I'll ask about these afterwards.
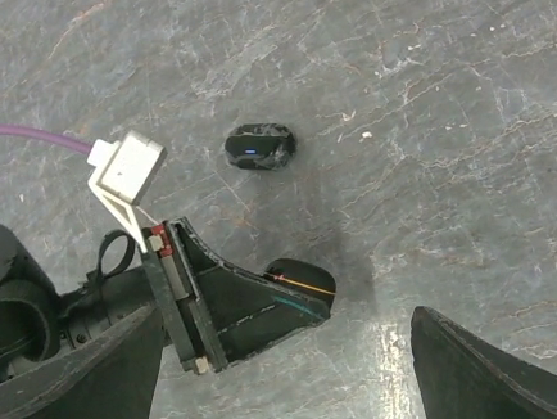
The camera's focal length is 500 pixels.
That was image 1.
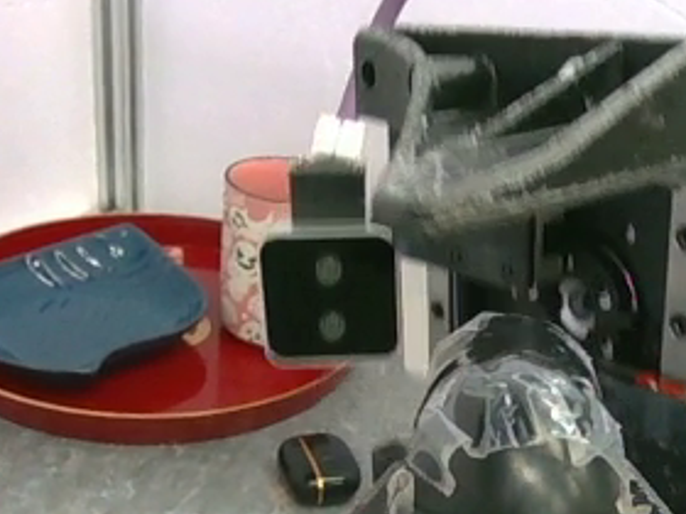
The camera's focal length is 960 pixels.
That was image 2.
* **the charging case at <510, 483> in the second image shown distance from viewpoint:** 10.4 cm
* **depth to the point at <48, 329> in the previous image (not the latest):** 28.3 cm
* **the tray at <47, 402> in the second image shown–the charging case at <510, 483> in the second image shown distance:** 56.2 cm
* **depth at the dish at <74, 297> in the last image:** 71.8 cm
